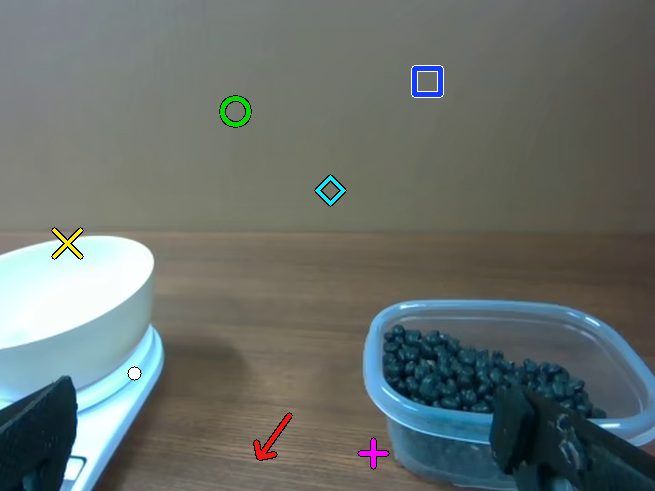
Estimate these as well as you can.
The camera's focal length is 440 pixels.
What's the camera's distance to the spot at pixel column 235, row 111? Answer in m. 0.581 metres
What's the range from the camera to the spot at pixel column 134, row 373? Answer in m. 0.329 metres
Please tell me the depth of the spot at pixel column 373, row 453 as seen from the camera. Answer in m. 0.301 metres
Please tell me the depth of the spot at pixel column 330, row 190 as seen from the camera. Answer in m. 0.616 metres
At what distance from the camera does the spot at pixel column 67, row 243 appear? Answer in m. 0.388 metres
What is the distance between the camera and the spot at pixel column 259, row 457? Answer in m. 0.298 metres
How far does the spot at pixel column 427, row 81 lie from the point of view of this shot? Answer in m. 0.544 metres
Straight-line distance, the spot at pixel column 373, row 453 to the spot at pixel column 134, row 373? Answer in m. 0.186 metres
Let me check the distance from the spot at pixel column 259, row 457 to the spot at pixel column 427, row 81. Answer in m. 0.454 metres
